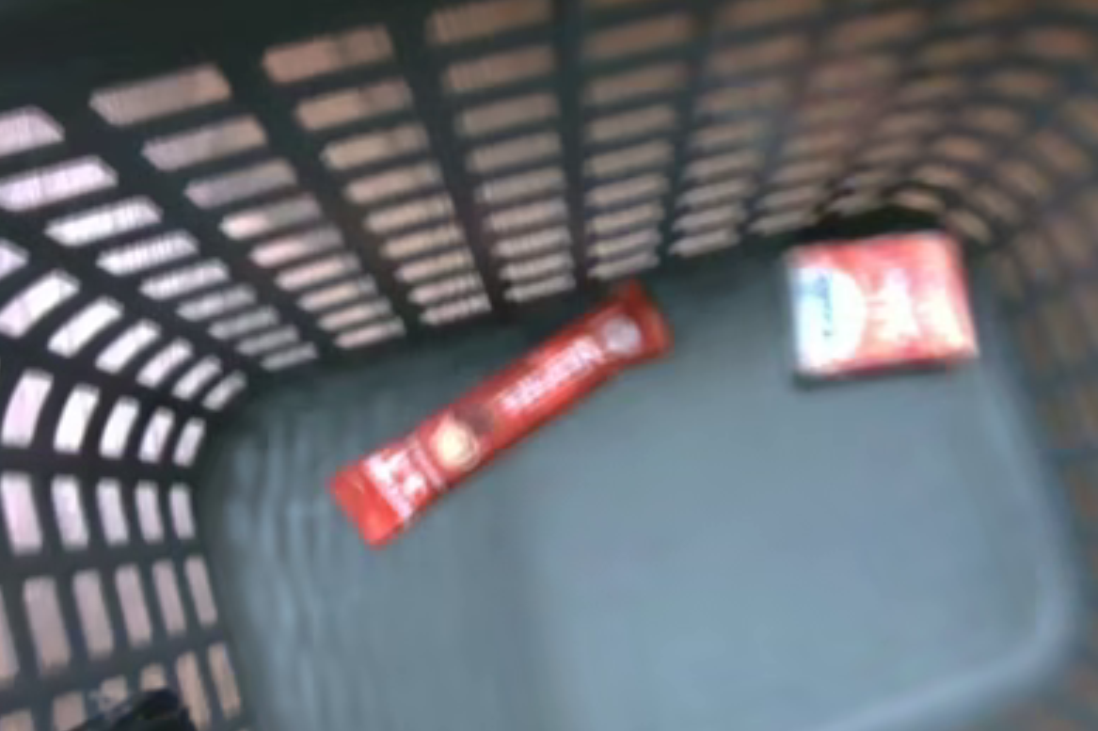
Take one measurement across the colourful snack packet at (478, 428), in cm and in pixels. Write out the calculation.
True size: about 15.5 cm
Edges: (351, 516), (653, 308)
Size in pixels = sqrt((653 - 351)^2 + (516 - 308)^2) = 367 px
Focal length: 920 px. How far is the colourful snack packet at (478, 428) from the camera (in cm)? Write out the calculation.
Distance = focal length * true size / size in pixels = 920 * 15.5 / 367 = 38.9 cm
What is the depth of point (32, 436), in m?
0.273
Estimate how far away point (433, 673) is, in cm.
38.2
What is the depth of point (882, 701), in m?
0.393
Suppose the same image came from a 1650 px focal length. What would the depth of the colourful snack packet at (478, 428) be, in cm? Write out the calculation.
Distance = focal length * true size / size in pixels = 1650 * 15.5 / 367 = 69.7 cm
